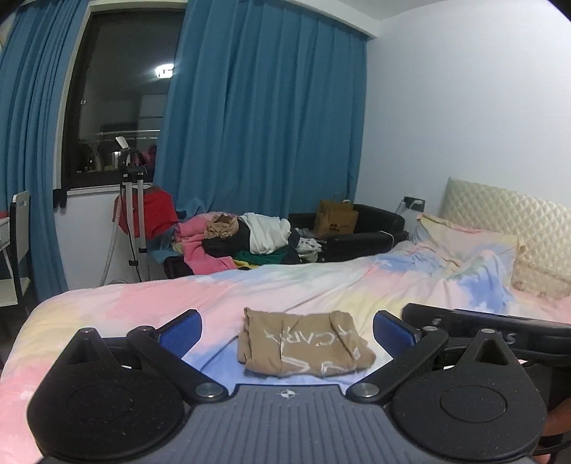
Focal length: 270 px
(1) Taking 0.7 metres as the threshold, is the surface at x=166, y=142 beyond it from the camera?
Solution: yes
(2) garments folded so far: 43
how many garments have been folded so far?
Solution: 43 garments
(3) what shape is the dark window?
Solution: it's a tall rectangle.
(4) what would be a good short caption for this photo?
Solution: folded garment on a bed
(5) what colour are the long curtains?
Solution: blue
